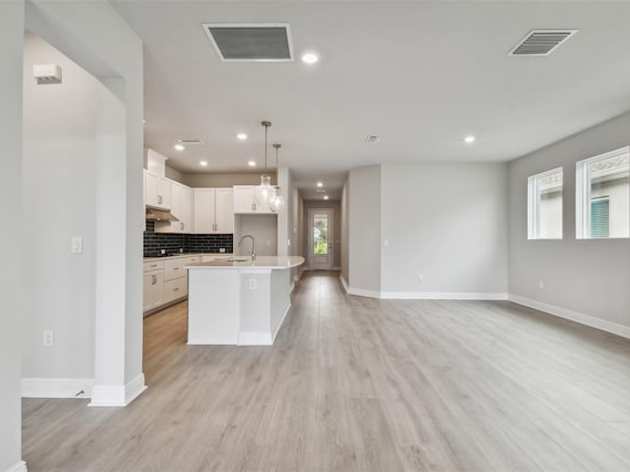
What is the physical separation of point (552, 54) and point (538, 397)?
2.72 metres

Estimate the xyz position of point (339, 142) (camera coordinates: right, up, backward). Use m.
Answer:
(0.40, 1.48, -4.87)

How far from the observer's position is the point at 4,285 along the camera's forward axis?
1.28 metres

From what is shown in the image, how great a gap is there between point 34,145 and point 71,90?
1.63 feet

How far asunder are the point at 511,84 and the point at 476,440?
3.11 meters

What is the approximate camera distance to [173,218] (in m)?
5.82

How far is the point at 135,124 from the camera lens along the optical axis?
2248mm

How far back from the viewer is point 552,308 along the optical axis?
485 cm

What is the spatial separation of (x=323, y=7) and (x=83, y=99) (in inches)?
73.5

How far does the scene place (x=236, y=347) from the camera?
11.0 ft

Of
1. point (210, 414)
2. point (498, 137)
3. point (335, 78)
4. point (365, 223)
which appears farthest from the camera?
point (365, 223)

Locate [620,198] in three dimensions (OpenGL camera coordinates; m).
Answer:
(3.83, 0.46, -3.83)

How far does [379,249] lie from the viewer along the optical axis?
6194 millimetres

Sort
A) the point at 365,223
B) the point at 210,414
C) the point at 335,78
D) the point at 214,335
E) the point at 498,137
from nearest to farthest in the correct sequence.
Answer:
1. the point at 210,414
2. the point at 335,78
3. the point at 214,335
4. the point at 498,137
5. the point at 365,223

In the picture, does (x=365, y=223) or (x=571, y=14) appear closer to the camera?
(x=571, y=14)

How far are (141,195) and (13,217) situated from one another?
3.37ft

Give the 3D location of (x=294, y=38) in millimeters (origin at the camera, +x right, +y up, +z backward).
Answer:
(-154, 1487, -2310)

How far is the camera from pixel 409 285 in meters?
6.14

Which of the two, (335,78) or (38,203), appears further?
(335,78)

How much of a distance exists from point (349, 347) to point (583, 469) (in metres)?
2.05

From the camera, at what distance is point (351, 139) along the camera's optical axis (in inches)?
185

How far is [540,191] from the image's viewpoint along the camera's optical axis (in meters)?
5.29

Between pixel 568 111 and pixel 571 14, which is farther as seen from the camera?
pixel 568 111
